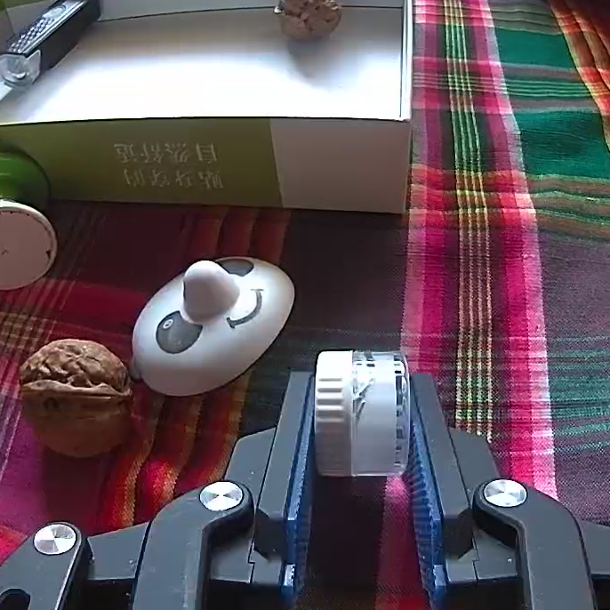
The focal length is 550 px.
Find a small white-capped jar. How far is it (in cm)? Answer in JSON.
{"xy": [362, 413], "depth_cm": 10.2}
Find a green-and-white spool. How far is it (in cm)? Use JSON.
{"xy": [4, 215], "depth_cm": 13.4}
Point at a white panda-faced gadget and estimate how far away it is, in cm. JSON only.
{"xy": [215, 324], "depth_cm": 11.9}
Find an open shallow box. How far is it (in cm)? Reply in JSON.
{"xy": [342, 173], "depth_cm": 15.6}
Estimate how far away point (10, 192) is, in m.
0.150
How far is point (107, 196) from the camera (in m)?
0.169
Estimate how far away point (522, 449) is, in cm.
11.9
